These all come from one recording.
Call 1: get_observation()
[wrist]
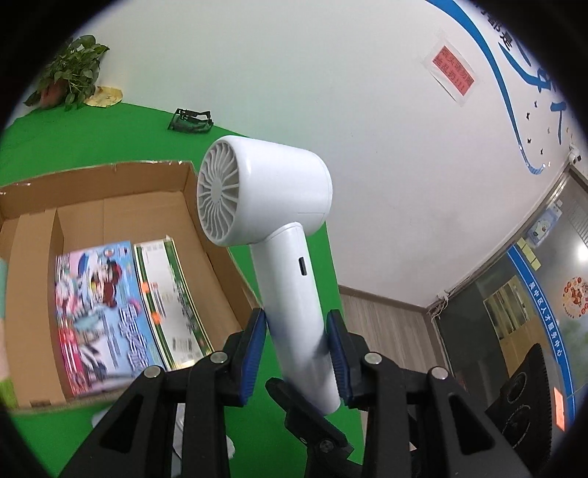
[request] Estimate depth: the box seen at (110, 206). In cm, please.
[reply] ~32.2 cm
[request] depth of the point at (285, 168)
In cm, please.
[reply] ~9.5 cm
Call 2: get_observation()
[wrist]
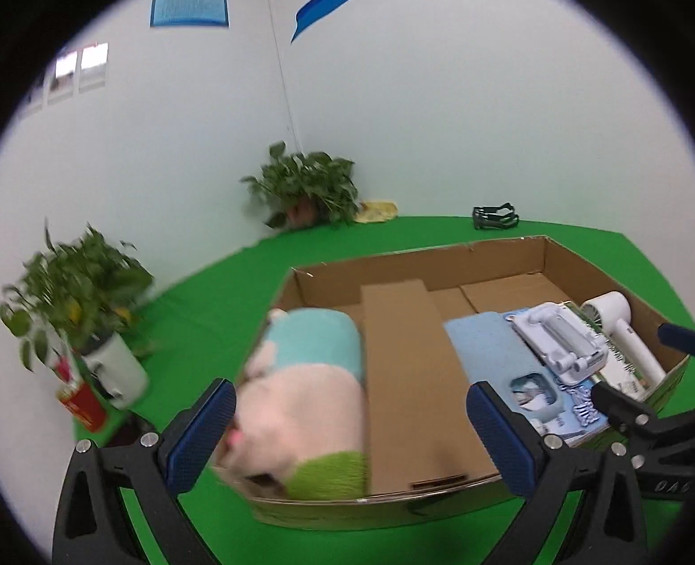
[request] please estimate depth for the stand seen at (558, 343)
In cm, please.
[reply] ~20.6 cm
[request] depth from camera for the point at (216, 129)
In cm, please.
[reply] ~90.0 cm
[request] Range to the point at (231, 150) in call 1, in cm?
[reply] ~8.7 cm
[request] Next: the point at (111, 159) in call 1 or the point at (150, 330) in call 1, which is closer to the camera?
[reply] The point at (150, 330) in call 1
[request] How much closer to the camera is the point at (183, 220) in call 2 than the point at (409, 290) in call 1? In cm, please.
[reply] 85.3 cm
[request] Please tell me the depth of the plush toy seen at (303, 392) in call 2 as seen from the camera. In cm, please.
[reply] ~18.1 cm
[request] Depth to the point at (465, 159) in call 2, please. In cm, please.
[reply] ~86.3 cm
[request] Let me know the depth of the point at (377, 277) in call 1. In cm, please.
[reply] ~156.6 cm
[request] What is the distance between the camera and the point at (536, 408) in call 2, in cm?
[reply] ~16.5 cm
